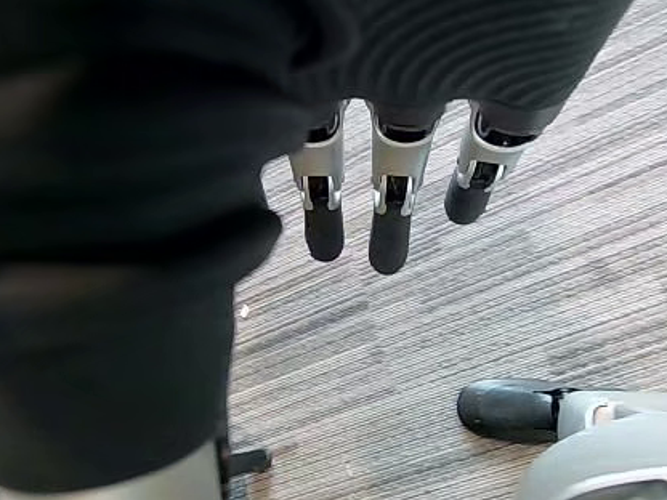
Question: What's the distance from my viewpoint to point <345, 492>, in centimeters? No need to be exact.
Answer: Point <345, 492> sits about 55 cm away.

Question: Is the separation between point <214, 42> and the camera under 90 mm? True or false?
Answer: True.

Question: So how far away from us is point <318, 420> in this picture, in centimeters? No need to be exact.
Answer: 59 cm, roughly.

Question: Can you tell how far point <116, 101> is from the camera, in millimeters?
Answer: 42 mm.

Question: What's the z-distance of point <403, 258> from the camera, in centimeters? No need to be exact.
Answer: It's about 20 cm away.

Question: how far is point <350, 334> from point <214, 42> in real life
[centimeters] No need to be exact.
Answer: That's roughly 57 cm.

